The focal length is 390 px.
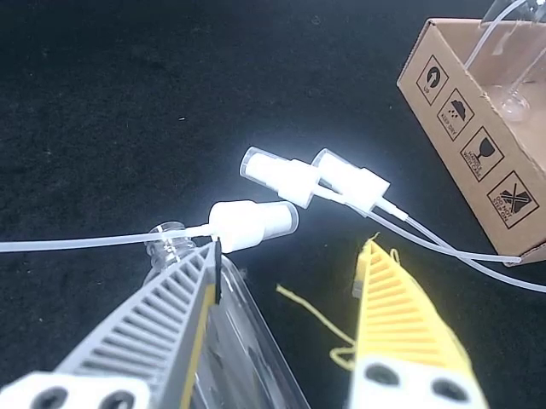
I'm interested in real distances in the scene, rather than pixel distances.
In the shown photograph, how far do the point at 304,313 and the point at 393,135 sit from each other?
14.4 centimetres

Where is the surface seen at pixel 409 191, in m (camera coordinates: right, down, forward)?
(0.088, -0.005, 0.237)

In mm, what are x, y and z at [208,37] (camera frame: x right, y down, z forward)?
(-45, -131, 313)

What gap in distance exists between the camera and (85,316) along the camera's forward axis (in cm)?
17.7

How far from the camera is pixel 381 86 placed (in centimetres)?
29.6

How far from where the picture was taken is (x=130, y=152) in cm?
23.1

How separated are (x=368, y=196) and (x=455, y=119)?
3.35 inches

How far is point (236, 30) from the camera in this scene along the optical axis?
12.75 inches

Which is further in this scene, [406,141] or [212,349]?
[406,141]

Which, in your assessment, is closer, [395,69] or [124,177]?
[124,177]

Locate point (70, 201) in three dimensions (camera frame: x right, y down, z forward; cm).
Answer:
(-10.3, 0.1, 20.7)

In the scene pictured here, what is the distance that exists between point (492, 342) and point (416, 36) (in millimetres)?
278

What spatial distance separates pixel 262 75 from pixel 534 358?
0.788 feet

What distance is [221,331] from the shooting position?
0.592 feet

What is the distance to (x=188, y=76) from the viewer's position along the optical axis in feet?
0.916

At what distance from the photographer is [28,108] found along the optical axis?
0.798 feet

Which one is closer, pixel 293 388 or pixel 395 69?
pixel 293 388

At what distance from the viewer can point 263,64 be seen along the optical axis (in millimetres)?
301

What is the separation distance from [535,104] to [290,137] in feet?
0.652

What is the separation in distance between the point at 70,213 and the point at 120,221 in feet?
0.086

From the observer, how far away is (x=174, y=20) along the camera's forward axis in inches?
12.49
